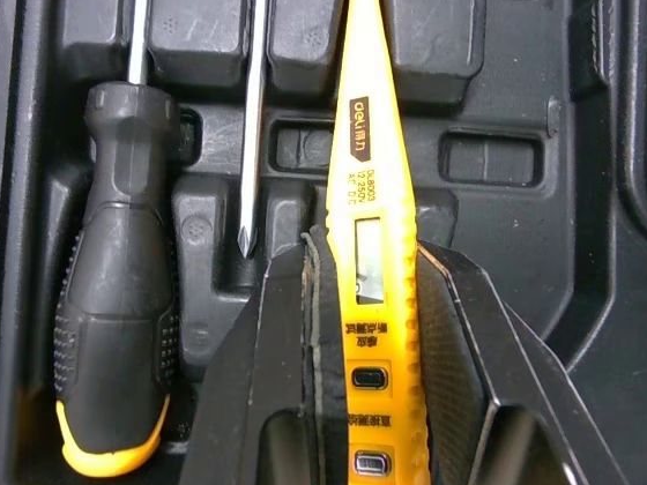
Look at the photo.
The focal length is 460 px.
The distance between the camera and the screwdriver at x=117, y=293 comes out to 99 mm.
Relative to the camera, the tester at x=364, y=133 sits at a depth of 97 mm.
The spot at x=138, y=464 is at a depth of 99 mm.
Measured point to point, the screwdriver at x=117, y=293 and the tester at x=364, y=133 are 63 mm apart.
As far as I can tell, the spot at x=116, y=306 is 98 mm from the camera.
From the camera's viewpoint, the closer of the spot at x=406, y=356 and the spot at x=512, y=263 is the spot at x=406, y=356.
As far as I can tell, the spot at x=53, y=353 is 100 mm from the camera.
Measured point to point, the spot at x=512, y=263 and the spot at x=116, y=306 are 93 mm apart.
